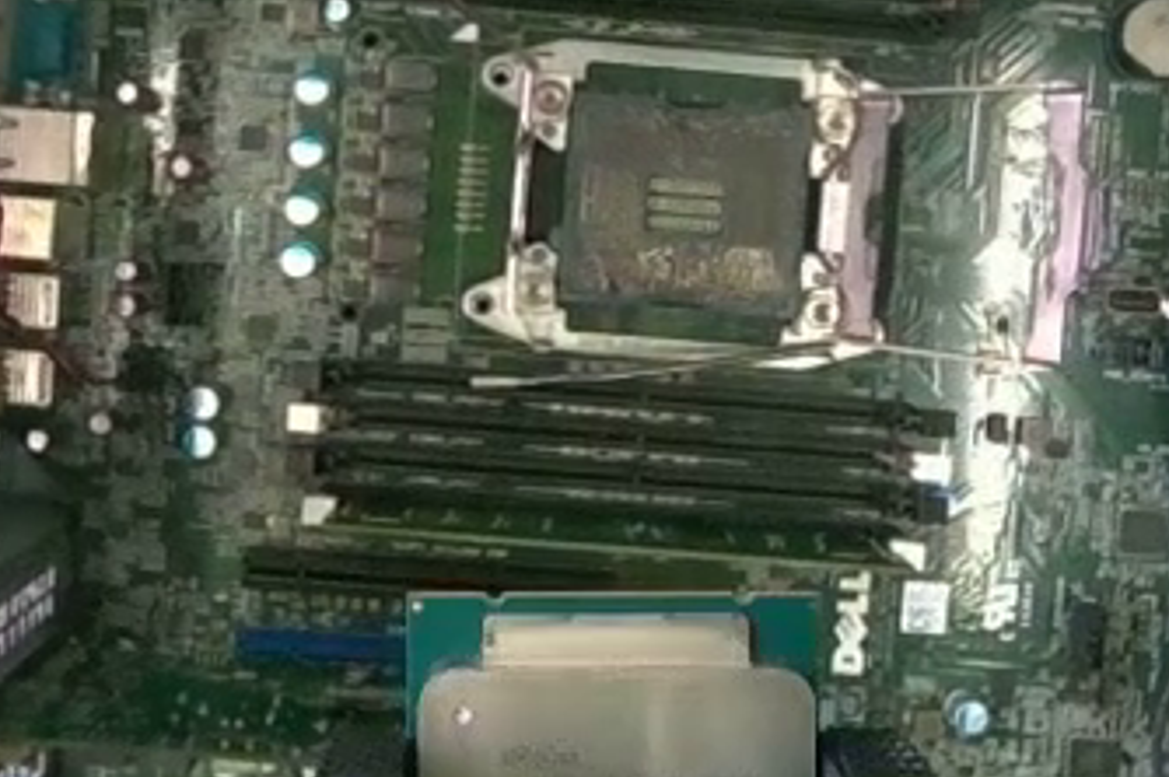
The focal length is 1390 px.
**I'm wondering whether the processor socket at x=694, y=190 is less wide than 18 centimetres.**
Yep.

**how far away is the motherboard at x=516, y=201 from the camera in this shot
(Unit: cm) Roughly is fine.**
34 centimetres.

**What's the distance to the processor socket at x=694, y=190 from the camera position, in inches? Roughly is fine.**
13 inches.

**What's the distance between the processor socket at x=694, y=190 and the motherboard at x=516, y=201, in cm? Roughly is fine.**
4 centimetres.

